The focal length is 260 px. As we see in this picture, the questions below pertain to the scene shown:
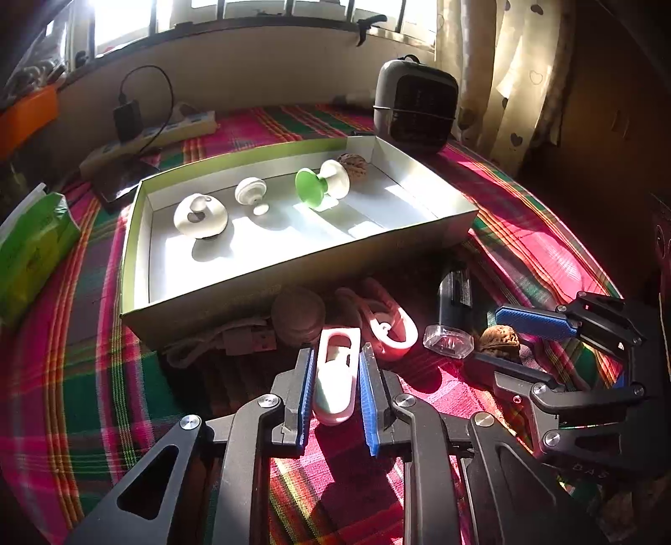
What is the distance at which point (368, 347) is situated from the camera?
4.44 inches

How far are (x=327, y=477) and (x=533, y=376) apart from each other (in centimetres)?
10.8

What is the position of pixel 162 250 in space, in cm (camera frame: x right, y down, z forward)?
(-12.7, -2.6, 15.8)

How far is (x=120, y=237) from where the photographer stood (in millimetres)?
166

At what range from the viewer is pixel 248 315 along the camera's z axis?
127 mm

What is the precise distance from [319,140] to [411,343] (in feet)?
0.668

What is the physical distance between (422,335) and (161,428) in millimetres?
152

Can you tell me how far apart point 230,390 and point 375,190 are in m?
0.207

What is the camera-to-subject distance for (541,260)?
0.689 feet

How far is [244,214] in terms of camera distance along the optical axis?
0.191 metres

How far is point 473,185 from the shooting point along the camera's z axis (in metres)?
0.286

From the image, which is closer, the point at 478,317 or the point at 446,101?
the point at 478,317

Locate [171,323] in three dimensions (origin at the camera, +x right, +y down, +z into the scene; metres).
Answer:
(-0.078, 0.018, 0.104)

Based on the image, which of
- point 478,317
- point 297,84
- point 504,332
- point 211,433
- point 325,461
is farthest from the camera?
point 297,84

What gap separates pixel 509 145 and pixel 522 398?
0.935 meters

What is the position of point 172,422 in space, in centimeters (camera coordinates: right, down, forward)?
(-8.0, 6.8, 9.5)

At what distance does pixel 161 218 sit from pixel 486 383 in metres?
0.267

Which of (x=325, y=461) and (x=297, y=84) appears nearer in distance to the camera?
(x=325, y=461)

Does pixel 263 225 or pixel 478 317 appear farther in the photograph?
pixel 263 225

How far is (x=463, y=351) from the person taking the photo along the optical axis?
12.6 centimetres

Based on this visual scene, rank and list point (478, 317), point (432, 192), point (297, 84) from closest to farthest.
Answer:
point (478, 317) → point (432, 192) → point (297, 84)

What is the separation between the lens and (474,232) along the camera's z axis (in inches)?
8.27

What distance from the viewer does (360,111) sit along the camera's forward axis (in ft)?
1.484
